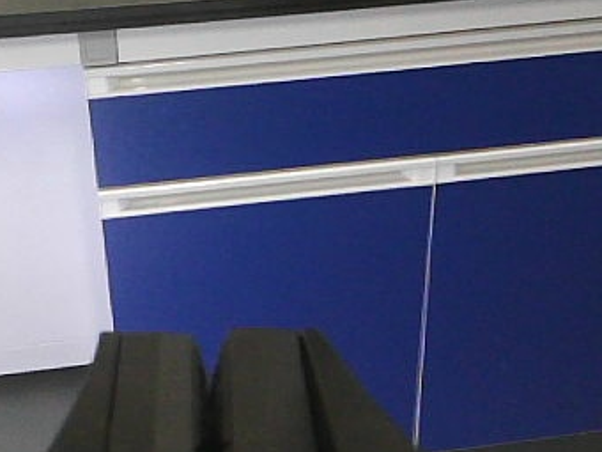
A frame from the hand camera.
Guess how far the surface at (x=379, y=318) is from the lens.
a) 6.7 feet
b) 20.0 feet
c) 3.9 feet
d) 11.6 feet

c)

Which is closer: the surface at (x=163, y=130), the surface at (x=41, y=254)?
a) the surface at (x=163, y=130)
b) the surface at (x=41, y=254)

a)

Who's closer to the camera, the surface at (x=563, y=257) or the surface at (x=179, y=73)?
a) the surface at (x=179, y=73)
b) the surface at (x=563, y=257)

a)

